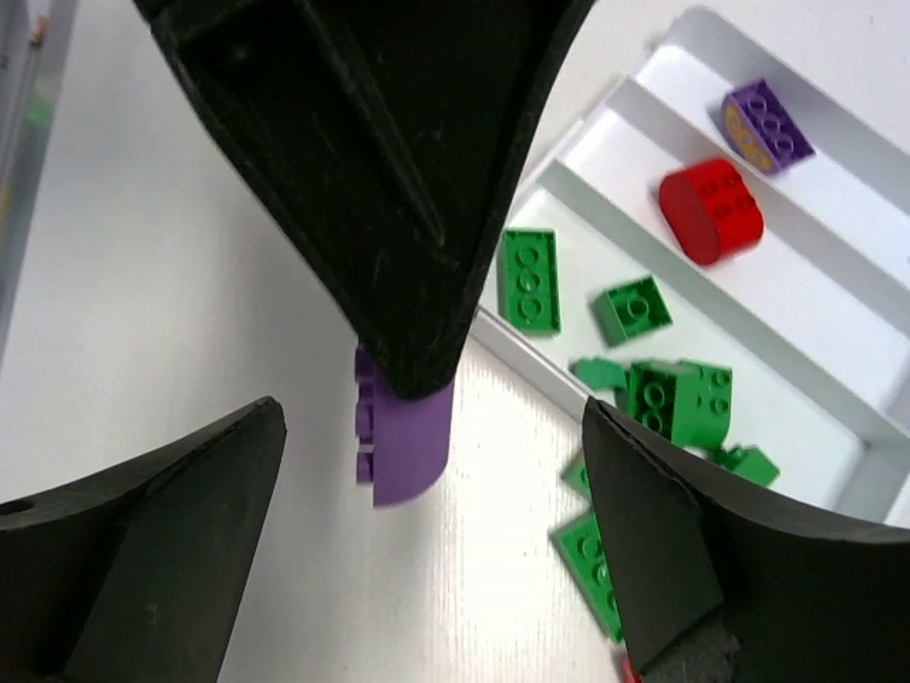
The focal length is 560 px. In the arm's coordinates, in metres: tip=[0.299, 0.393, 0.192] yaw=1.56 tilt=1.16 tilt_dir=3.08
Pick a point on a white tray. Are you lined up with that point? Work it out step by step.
White tray: at (806, 313)
Where the gripper would land if it went straight down: (431, 411)
Gap right in the image ≈ 0.255 m
Gap up in the image ≈ 0.096 m
Image right, in the arm's axes = (cos(yaw), sin(yaw)) = (cos(1.56), sin(1.56)) = (0.011, 1.000)
Image up, in the arm's axes = (-sin(yaw), cos(yaw)) = (-1.000, 0.011)
Move = gap right × image right + gap up × image up = 0.255 × (0.011, 1.000) + 0.096 × (-1.000, 0.011) = (-0.093, 0.256) m
New position = tip + move = (0.299, 0.393) + (-0.093, 0.256) = (0.206, 0.649) m
Distance to move = √((-0.093)² + 0.256²) = 0.272 m
Lined up (within 0.02 m)? 0.272 ≥ 0.02, so no
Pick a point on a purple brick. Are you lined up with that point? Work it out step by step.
Purple brick: at (759, 128)
Where the gripper would land if it went straight down: (431, 411)
Gap right in the image ≈ 0.224 m
Gap up in the image ≈ 0.214 m
Image right, in the arm's axes = (cos(yaw), sin(yaw)) = (cos(1.56), sin(1.56)) = (0.011, 1.000)
Image up, in the arm's axes = (-sin(yaw), cos(yaw)) = (-1.000, 0.011)
Move = gap right × image right + gap up × image up = 0.224 × (0.011, 1.000) + 0.214 × (-1.000, 0.011) = (-0.212, 0.226) m
New position = tip + move = (0.299, 0.393) + (-0.212, 0.226) = (0.087, 0.619) m
Distance to move = √((-0.212)² + 0.226²) = 0.310 m
Lined up (within 0.02 m)? 0.310 ≥ 0.02, so no
